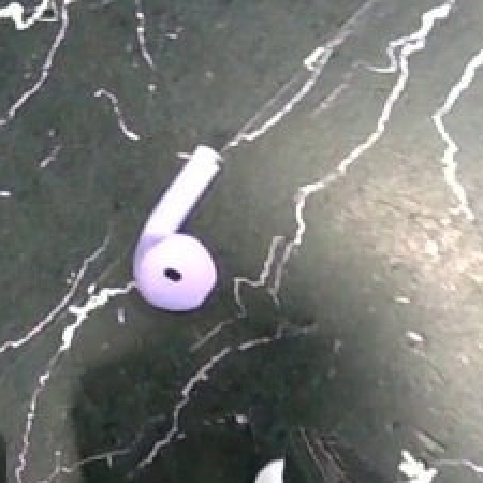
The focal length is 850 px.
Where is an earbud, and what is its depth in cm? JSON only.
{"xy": [174, 269], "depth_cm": 16.4}
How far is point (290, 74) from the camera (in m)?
0.170
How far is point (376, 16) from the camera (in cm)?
16.7
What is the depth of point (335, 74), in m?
0.169
